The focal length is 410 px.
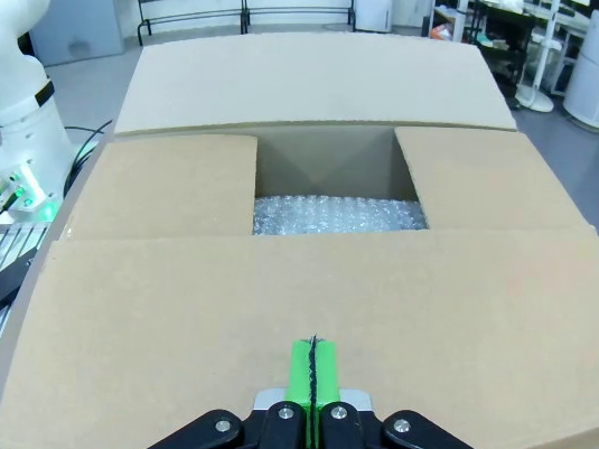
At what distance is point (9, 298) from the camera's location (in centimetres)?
47.8

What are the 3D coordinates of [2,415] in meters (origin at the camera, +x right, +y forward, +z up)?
(-0.137, 0.136, -0.086)

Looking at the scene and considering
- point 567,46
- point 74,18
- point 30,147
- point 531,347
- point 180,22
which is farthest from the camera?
point 180,22

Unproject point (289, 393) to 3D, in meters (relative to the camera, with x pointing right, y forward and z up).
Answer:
(-0.003, 0.112, -0.049)

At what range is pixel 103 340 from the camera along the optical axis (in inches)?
6.61

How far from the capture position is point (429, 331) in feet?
0.567

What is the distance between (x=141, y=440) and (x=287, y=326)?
0.080 m

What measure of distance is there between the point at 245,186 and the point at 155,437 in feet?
0.544

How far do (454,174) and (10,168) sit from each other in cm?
66.9

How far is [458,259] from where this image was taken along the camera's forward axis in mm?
203

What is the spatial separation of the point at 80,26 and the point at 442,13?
10.038 feet

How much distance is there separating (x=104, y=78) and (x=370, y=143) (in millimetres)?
3183

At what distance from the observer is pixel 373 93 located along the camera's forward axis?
1.070 feet

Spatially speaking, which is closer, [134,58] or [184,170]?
[184,170]

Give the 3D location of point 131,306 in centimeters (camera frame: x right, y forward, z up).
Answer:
(-8.2, 18.3, -3.9)

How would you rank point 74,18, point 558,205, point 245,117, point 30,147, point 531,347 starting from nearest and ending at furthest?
point 531,347, point 558,205, point 245,117, point 30,147, point 74,18

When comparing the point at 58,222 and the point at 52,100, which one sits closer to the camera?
the point at 58,222

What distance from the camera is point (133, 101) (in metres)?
0.324

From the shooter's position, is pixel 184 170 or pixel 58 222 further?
pixel 58 222

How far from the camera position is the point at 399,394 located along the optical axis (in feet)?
0.489

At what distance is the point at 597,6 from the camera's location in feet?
7.043

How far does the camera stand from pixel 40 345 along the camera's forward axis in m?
0.164

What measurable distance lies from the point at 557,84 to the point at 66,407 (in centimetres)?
364.4
